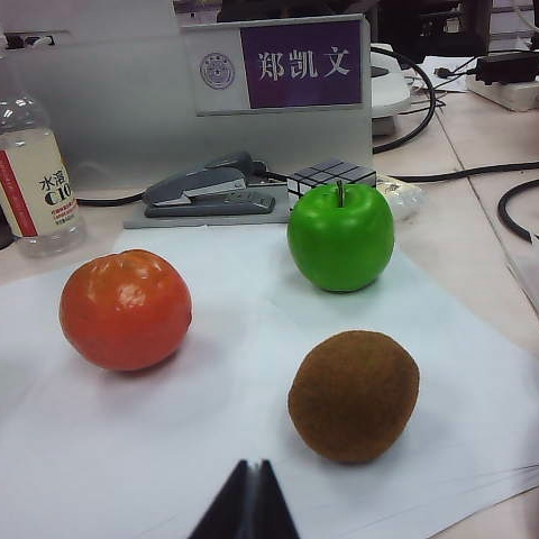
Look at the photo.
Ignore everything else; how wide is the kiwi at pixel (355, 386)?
~2.3 inches.
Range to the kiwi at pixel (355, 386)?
~9.1 inches.
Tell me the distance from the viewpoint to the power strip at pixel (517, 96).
~29.0 inches.
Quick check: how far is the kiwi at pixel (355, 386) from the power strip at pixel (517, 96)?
~25.8 inches.
